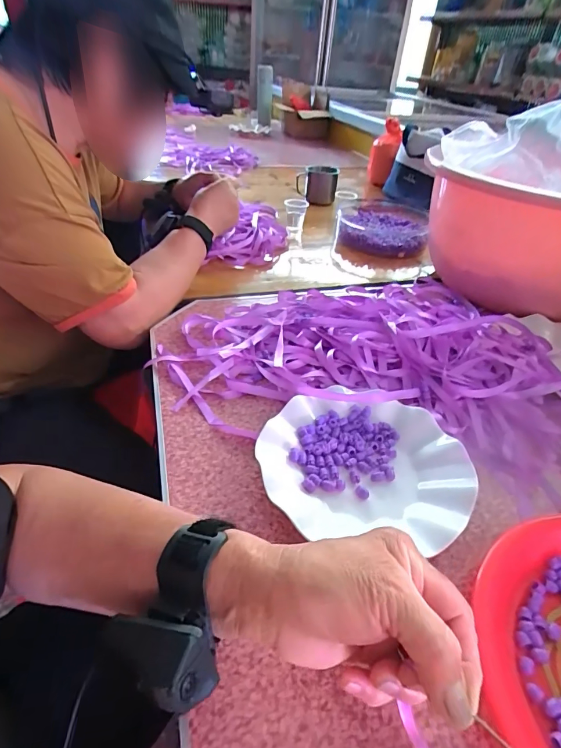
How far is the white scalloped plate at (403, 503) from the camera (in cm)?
37.0
